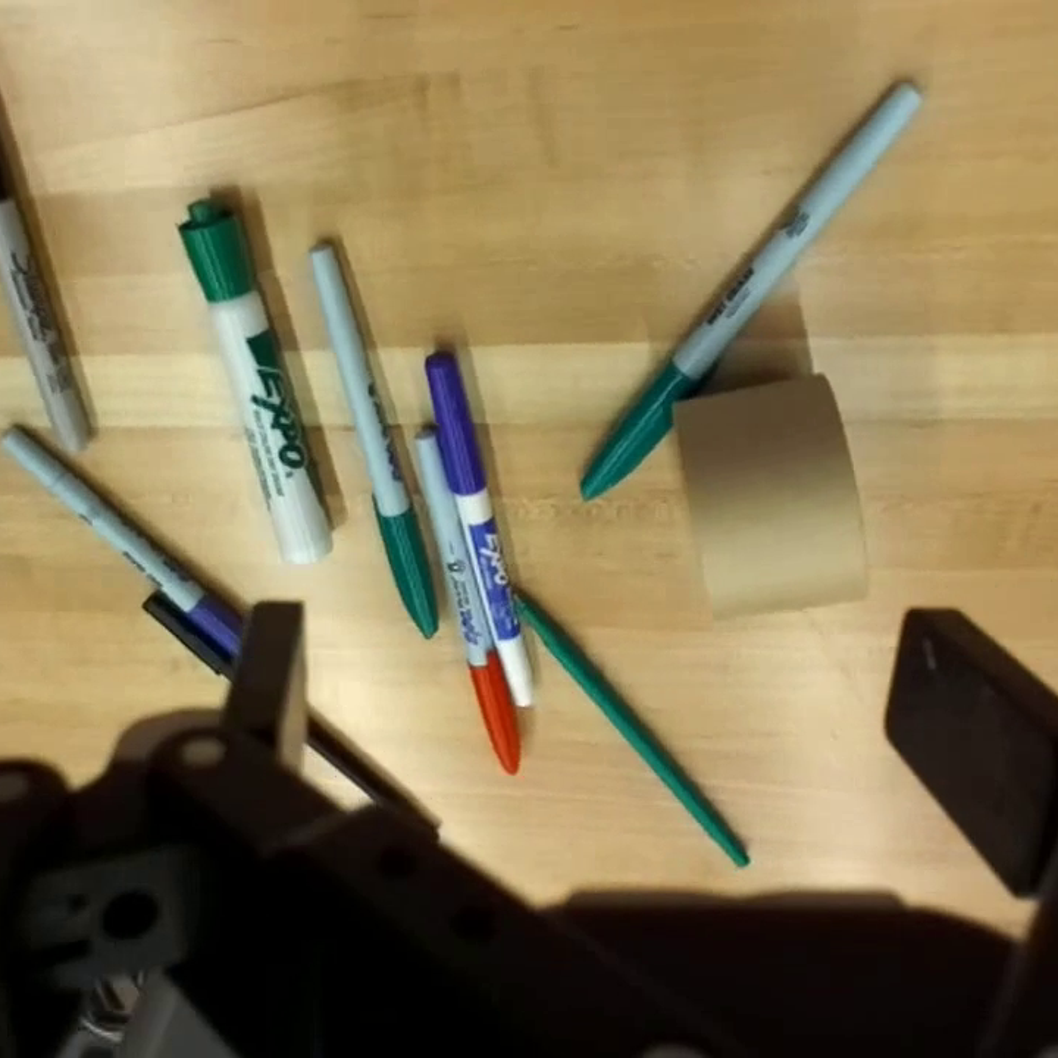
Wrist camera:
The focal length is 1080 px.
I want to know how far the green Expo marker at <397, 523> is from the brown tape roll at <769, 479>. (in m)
around 0.127 m

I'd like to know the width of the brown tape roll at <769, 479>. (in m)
around 0.041 m

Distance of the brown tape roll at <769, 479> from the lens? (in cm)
around 27.9 cm

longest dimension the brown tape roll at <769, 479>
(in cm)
around 6.1 cm

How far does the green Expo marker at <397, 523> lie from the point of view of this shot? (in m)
around 0.360 m

